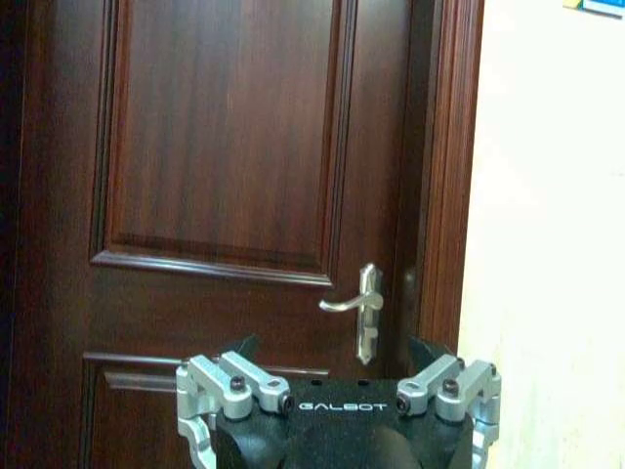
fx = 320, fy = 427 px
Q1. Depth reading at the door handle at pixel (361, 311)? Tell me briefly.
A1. Estimated at 0.586 m.

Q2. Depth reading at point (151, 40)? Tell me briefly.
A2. Estimated at 0.553 m.

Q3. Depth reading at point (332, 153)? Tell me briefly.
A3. Estimated at 0.596 m.

